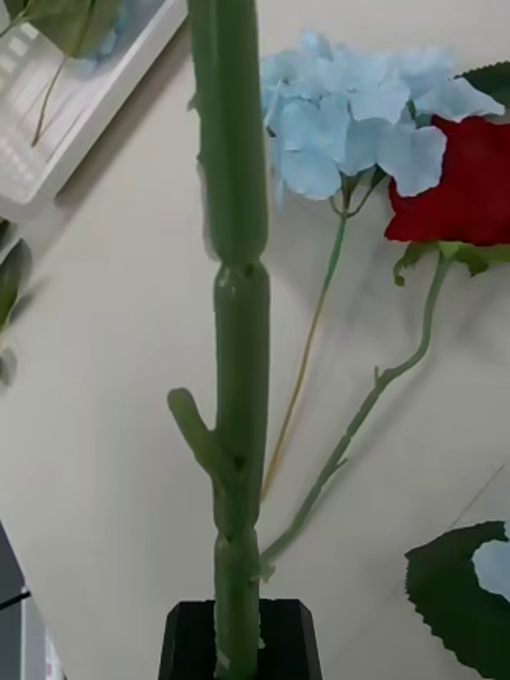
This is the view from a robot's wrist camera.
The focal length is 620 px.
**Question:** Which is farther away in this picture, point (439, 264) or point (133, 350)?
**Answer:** point (133, 350)

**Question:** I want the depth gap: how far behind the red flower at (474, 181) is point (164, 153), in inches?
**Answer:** 9.5 inches

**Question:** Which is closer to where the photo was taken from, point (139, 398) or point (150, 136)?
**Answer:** point (139, 398)

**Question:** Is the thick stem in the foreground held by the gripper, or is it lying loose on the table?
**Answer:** Held by the gripper

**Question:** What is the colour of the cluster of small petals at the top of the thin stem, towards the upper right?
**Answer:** The cluster of petals is light blue.

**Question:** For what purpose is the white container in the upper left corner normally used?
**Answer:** It is normally used for holding or storing items.

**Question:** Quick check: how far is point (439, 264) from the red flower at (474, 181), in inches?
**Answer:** 2.6 inches

